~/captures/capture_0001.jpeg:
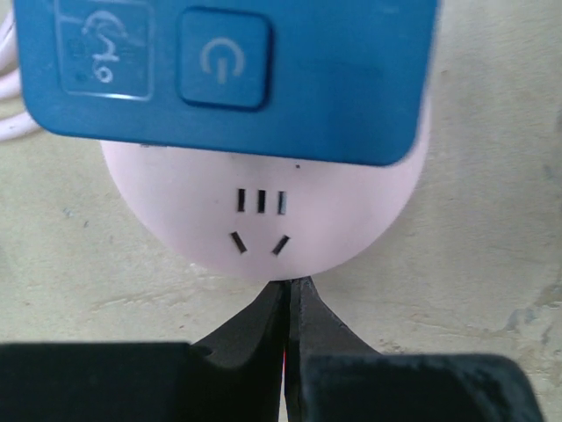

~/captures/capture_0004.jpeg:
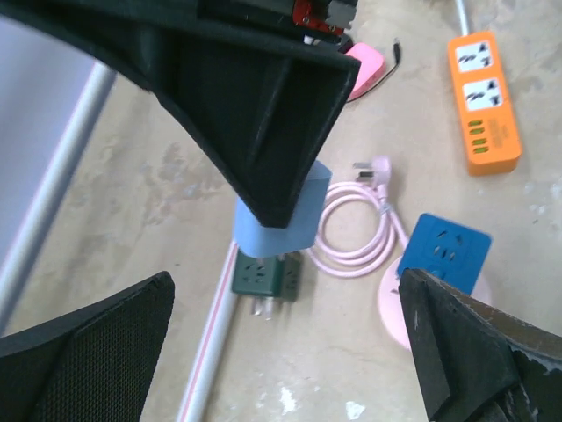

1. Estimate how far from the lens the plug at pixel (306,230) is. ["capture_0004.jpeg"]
approx. 184 mm
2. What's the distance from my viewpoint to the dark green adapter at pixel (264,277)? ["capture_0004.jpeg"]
approx. 378 mm
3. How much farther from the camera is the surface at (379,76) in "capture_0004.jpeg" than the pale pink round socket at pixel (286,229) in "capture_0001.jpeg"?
340 mm
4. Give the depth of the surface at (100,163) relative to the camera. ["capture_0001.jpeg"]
approx. 150 mm
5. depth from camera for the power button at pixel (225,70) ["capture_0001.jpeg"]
approx. 55 mm
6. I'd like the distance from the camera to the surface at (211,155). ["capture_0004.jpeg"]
approx. 141 mm
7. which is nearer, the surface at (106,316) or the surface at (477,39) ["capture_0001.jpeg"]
the surface at (477,39)
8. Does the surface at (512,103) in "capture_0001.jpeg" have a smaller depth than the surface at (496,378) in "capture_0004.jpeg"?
no
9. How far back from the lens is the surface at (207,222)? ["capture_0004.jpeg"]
approx. 500 mm
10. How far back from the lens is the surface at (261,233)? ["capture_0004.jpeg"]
approx. 176 mm
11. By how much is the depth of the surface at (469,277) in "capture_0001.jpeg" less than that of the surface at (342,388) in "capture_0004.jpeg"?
215 mm
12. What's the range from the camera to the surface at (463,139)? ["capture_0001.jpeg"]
approx. 139 mm
